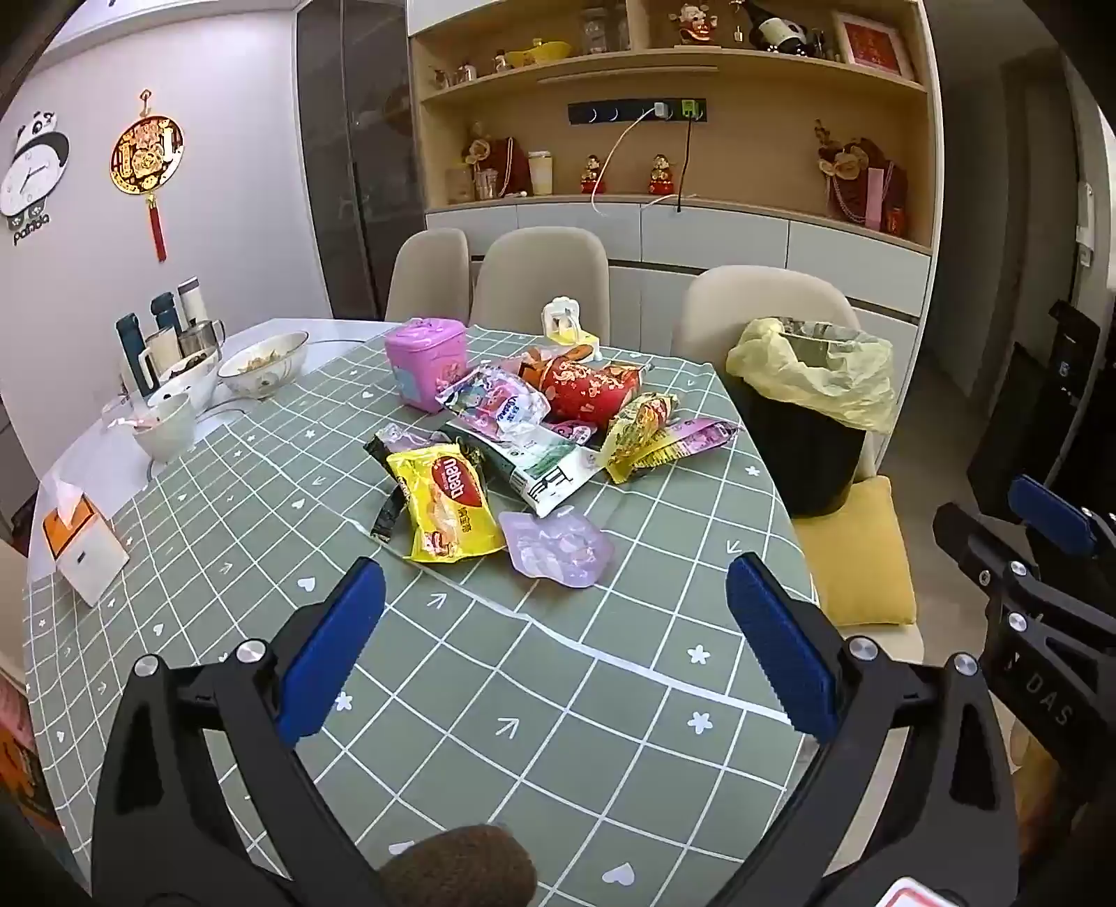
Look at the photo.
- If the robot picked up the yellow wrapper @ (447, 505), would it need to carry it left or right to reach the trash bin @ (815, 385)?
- Right
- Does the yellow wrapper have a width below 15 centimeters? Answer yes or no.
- Yes
